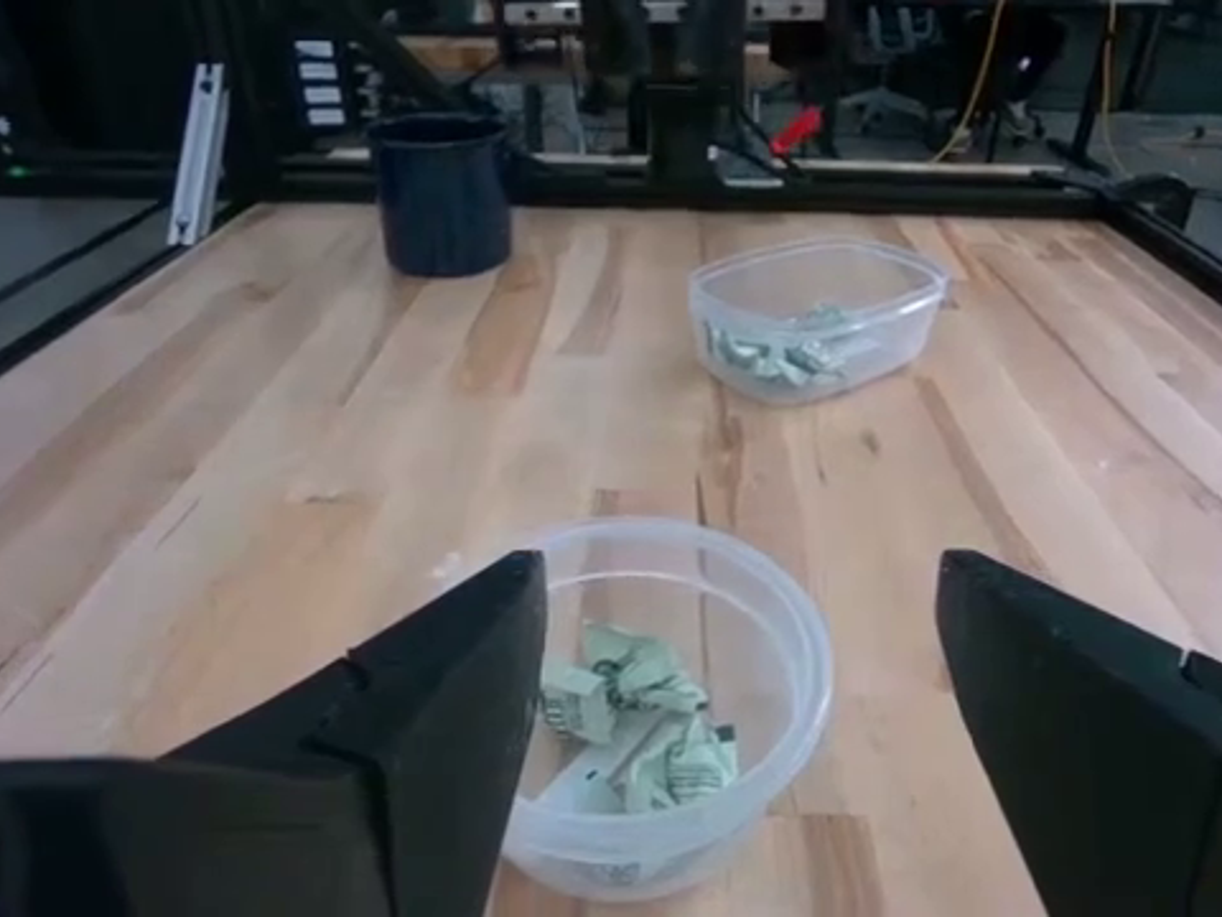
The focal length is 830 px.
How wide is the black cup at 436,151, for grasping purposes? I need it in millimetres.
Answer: The width across the black cup at 436,151 works out to 78 millimetres.
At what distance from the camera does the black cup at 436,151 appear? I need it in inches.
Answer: The estimated depth of the black cup at 436,151 from the camera is 20.2 inches.
